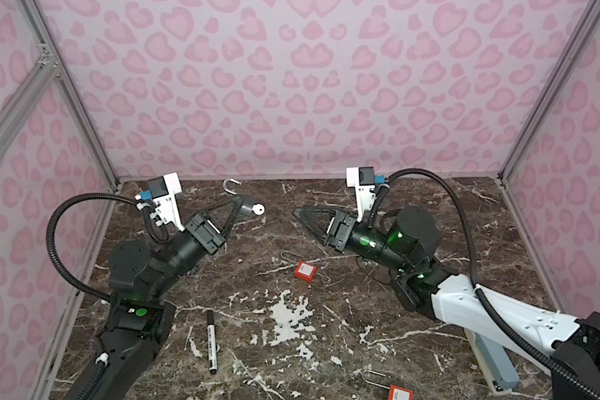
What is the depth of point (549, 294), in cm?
100.6
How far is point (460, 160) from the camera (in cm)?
123.0
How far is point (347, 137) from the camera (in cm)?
116.7
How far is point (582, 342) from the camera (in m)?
0.48
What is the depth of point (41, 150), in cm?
94.5
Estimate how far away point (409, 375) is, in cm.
86.2
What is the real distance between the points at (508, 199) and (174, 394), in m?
1.03
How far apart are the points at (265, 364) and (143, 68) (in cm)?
74.6
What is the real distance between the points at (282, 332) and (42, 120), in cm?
73.1
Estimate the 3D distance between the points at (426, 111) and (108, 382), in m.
0.97
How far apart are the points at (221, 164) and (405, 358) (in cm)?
73.3
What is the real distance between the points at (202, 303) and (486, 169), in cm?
92.5
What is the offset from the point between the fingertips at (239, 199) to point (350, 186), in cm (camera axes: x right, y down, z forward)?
18.3, -2.2, 0.5
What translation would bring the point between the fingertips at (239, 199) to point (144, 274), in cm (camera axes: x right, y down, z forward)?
-10.9, 10.3, -13.6
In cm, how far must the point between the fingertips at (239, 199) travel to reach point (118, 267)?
21.9
